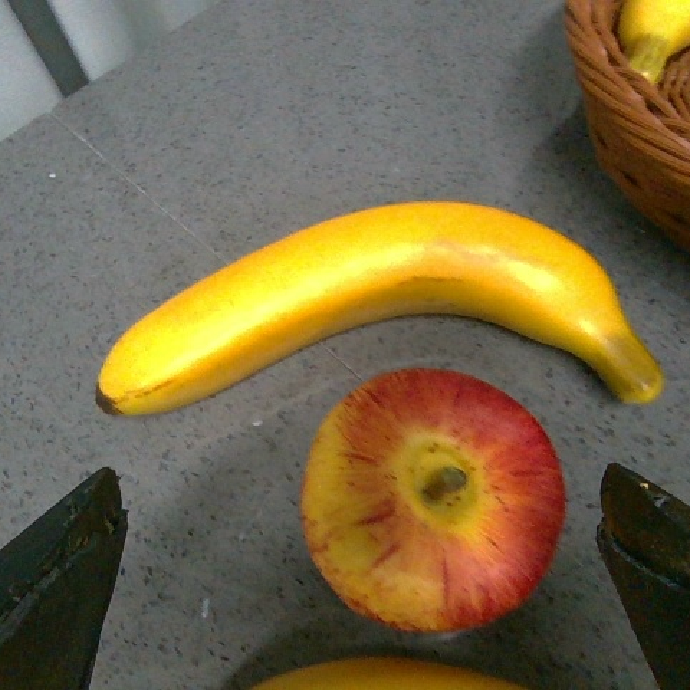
In top-left-origin pixel coordinates, is the y of the banana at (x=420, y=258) minus the y of the apple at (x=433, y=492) positive or negative?
Negative.
Towing the apple and the banana away from the lens together, is the banana the trailing one?
No.
Using a heat-style depth colormap where near is light and far is dark, would the apple or the banana be the lighter patch? Answer the apple or the banana.
The apple.
